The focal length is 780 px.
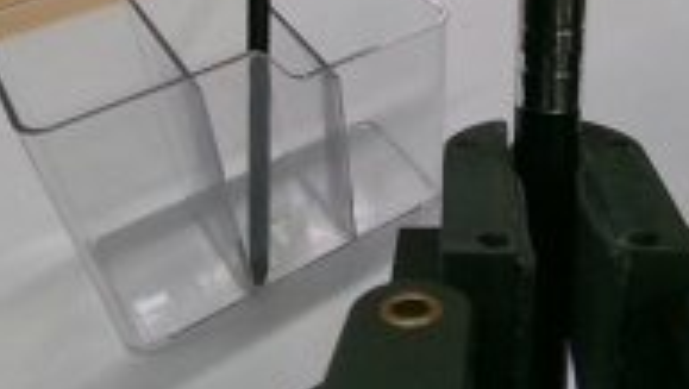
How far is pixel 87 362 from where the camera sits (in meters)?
0.271

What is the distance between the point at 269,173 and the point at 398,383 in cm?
18.6

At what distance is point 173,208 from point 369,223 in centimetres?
8.2

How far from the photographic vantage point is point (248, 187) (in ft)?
0.800

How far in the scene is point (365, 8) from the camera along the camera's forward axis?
0.948 ft

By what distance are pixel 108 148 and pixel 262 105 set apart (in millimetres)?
42

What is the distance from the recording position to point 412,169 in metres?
0.284

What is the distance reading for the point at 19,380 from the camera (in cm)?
26.9

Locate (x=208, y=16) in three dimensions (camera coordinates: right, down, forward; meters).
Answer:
(-0.045, -0.060, 0.266)

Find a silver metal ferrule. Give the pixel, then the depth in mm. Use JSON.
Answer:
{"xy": [547, 51], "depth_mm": 87}

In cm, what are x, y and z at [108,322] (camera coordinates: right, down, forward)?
(-7.8, 4.3, 28.1)

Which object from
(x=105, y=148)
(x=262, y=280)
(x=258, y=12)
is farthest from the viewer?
(x=262, y=280)

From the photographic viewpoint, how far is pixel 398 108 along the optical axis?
258 mm

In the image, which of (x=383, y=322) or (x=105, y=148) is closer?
(x=383, y=322)

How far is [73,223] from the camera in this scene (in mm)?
221

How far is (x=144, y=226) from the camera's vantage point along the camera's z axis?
0.768 feet

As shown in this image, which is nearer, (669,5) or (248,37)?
(248,37)

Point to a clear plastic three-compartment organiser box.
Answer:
(58, 80)

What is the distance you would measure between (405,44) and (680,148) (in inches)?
5.76
